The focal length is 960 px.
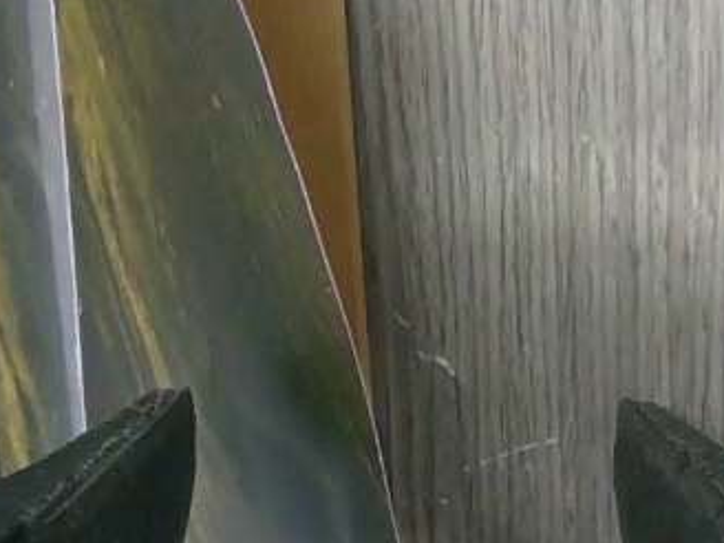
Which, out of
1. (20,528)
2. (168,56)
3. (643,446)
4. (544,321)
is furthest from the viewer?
(168,56)

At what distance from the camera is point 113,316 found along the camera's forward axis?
19.9cm

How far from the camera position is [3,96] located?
0.20 metres

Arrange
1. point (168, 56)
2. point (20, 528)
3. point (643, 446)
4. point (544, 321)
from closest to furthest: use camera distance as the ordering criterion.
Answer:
1. point (20, 528)
2. point (643, 446)
3. point (544, 321)
4. point (168, 56)

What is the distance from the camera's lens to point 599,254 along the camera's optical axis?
0.492 ft

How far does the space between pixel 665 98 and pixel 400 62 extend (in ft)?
0.15

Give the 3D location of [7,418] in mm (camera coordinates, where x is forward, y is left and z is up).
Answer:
(223, 81, -34)

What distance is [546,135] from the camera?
0.15 m

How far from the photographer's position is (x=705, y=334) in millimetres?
143

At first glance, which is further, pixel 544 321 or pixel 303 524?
pixel 303 524

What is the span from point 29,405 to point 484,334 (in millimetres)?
112

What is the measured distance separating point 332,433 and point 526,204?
0.187 feet

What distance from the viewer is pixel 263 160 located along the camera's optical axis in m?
0.17

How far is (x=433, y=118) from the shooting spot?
161 millimetres

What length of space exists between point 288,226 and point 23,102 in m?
0.07

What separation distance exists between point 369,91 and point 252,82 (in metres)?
0.02

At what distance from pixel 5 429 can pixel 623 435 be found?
0.15 metres

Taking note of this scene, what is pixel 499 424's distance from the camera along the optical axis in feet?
0.54

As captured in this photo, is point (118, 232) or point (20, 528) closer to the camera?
point (20, 528)

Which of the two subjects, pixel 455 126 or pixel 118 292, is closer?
pixel 455 126

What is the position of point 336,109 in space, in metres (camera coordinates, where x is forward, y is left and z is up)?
(0.167, 0.004, 0.028)

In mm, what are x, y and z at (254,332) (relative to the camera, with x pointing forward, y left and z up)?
(182, 20, -12)

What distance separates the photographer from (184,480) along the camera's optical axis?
0.14m
